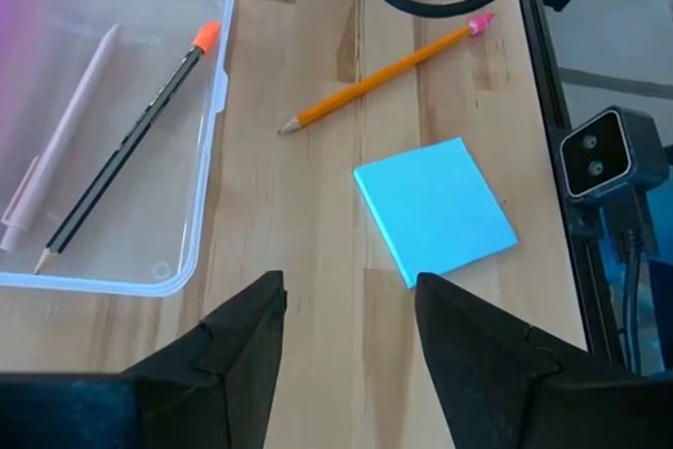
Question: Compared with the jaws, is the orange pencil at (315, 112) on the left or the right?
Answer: Left.

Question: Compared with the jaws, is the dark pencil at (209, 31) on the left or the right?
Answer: Left.

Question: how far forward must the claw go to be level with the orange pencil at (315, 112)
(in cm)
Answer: About 16.5 centimetres.

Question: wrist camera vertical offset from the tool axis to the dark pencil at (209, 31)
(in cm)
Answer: 7.7 centimetres up.

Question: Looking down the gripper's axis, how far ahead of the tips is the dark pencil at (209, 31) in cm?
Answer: About 18.4 centimetres.

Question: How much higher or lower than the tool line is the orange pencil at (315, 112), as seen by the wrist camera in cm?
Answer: 3.0 centimetres up.

